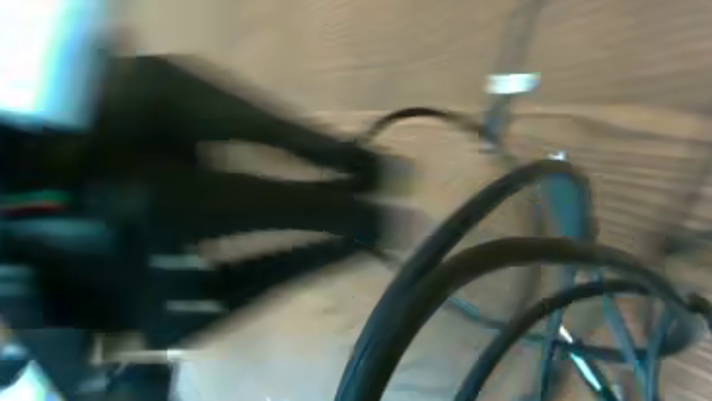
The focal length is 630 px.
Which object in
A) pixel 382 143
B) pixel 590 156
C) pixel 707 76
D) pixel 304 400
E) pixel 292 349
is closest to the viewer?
pixel 707 76

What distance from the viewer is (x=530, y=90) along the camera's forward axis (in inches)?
13.93

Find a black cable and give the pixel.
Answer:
(401, 329)

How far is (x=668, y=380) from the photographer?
257 millimetres

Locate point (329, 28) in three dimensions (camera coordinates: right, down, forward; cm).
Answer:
(-2.6, -16.7, 61.6)

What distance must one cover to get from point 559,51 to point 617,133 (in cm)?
6.5

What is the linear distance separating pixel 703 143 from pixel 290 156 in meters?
0.180

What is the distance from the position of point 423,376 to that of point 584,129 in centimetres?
18.7

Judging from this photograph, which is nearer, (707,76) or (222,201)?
(222,201)

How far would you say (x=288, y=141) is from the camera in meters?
0.179

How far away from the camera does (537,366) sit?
1.051 ft

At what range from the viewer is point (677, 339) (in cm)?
25.5

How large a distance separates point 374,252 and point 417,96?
291 mm

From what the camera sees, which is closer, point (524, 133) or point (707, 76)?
point (707, 76)

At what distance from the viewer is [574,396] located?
0.297m

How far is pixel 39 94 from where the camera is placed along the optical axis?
0.434 feet

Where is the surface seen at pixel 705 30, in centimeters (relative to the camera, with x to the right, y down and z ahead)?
(14.7, -7.1, 26.6)

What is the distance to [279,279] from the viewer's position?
183 mm
